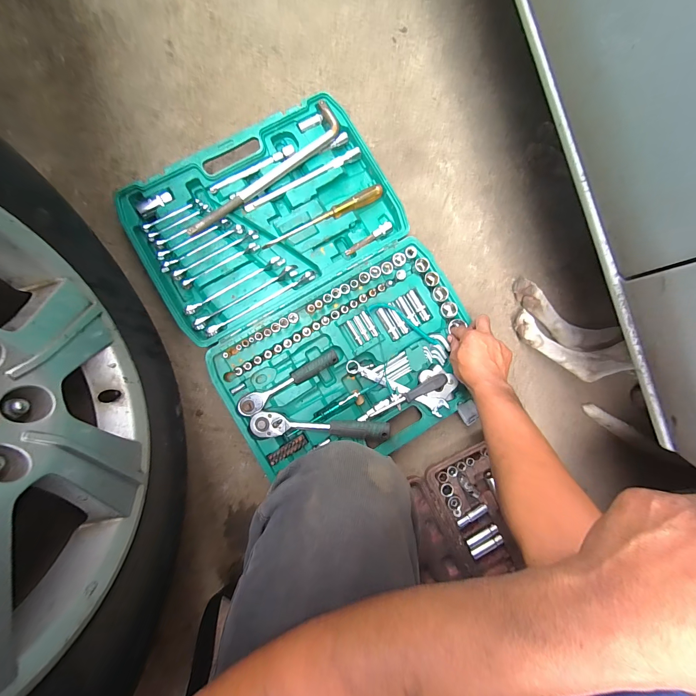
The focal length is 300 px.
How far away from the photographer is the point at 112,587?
12.72 inches

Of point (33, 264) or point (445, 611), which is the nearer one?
point (445, 611)

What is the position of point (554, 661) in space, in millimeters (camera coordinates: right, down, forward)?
(107, 163, 158)

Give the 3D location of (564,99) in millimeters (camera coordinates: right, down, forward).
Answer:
(263, -302, 370)

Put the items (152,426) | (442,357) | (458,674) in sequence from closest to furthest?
(458,674) → (152,426) → (442,357)

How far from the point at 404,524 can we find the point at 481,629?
0.10m

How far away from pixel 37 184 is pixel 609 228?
681 millimetres

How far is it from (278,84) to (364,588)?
0.84 metres

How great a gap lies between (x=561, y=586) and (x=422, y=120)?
2.532ft

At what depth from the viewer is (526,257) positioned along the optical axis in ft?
2.08

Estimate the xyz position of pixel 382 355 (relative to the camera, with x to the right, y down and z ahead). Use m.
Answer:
(0.061, 0.014, 0.547)

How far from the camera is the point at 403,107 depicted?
640 millimetres

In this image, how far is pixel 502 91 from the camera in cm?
65.7

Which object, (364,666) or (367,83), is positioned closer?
(364,666)

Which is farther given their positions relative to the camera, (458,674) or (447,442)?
(447,442)

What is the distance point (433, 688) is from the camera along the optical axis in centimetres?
17.0

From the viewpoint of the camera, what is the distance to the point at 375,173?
1.965ft

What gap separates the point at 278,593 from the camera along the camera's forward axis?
24.7cm

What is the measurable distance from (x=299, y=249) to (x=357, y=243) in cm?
10.9

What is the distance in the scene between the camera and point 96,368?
17.08 inches

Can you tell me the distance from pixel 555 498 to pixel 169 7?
41.80 inches

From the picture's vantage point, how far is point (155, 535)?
394 millimetres

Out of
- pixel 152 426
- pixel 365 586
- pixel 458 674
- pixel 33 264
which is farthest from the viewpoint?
pixel 152 426
